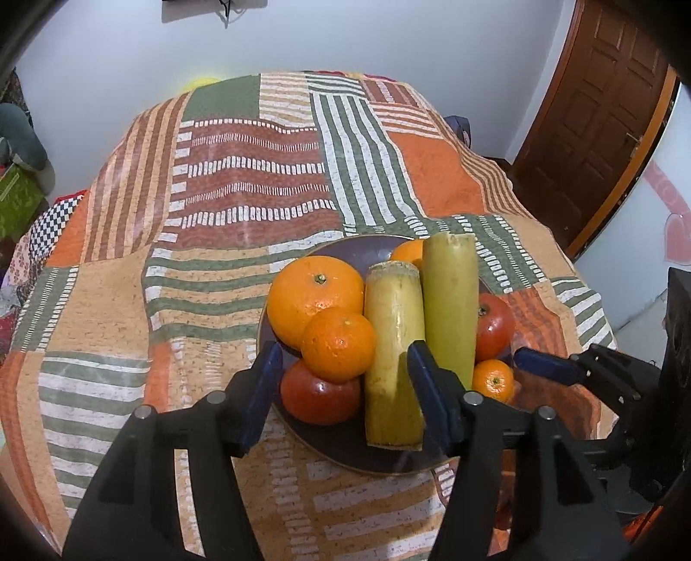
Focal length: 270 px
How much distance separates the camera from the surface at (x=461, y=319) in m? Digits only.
0.137
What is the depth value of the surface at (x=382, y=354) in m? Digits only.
0.134
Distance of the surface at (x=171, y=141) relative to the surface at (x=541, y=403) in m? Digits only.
0.484
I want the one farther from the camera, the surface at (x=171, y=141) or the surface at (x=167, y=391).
surface at (x=171, y=141)
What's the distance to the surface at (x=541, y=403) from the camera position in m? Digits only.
0.160
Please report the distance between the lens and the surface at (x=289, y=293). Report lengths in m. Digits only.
0.154
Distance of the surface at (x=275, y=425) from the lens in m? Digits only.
0.143
